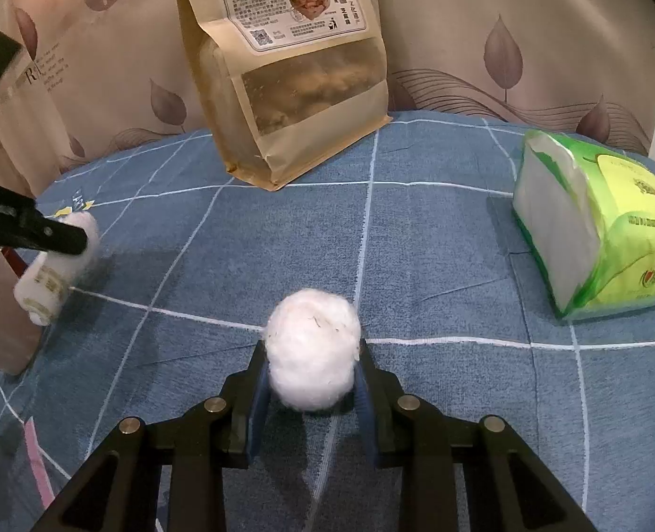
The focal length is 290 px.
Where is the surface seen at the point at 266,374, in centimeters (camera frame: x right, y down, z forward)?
(-2.1, 3.8, 9.4)

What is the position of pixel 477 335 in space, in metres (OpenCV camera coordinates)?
(0.071, 0.032, 0.121)

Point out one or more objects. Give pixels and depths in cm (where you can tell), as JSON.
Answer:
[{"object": "brown snack bag", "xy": [285, 67], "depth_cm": 17.3}, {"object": "white cotton ball", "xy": [312, 348], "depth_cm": 9.4}, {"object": "green tissue pack", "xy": [597, 232]}]

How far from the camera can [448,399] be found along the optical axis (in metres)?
0.104

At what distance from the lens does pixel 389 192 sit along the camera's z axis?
0.198 m

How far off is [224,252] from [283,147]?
0.091 m

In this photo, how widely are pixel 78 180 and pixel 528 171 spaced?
2.119 feet

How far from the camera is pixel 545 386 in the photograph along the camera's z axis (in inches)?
3.81

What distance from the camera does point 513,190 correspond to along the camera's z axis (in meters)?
0.187

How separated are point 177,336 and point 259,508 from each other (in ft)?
0.329

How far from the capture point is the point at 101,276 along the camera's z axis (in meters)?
0.186

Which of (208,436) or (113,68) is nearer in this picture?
(208,436)

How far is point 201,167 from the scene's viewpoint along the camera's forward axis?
0.897ft

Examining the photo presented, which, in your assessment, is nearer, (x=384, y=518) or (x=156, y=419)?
(x=384, y=518)

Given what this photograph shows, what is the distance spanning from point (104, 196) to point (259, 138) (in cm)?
26.7

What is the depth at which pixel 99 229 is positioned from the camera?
0.780 ft

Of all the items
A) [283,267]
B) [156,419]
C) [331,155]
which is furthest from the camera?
[331,155]

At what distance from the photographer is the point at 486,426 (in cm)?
6.2
